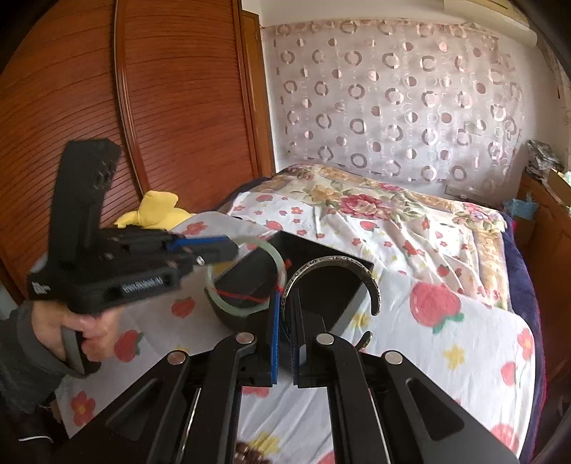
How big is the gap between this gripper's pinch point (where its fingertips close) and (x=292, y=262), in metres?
0.153

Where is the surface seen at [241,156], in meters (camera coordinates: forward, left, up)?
(1.182, 0.248, 0.485)

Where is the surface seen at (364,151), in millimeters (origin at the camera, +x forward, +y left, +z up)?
(1768, -713, 796)

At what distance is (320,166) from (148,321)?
131.9cm

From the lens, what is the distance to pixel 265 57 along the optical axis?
1.630 metres

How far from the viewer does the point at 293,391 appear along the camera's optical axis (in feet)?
0.556

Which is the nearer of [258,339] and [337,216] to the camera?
[258,339]

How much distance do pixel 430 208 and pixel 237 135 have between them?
3.582 ft

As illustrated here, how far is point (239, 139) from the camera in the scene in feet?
3.710

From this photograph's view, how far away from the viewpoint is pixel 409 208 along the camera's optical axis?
93.1 centimetres

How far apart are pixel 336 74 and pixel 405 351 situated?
6.689 feet

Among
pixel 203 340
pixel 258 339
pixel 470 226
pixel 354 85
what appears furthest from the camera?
pixel 354 85

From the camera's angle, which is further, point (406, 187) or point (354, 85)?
point (406, 187)

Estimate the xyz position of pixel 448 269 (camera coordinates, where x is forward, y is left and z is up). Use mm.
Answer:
(575, -543, -94)

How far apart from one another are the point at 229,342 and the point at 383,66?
2.013 m

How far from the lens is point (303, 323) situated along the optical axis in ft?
0.295

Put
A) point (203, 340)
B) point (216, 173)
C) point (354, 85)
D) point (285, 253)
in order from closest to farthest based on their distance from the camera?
point (203, 340)
point (285, 253)
point (216, 173)
point (354, 85)

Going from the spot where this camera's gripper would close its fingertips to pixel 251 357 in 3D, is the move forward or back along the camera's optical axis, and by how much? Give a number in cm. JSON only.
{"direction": "back", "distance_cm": 5.7}

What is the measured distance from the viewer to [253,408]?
157mm

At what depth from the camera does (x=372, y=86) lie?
137.4 centimetres

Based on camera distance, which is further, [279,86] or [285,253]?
[279,86]

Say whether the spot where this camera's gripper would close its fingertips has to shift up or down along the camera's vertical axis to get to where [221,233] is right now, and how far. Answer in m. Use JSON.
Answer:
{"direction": "up", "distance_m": 0.050}

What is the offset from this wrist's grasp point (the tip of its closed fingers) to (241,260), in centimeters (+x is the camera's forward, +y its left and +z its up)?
(11.1, 4.9, 1.5)

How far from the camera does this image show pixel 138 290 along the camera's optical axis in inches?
4.08

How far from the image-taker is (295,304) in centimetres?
10.3

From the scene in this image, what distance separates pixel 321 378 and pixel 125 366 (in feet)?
0.855

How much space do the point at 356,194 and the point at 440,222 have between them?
45.8 cm
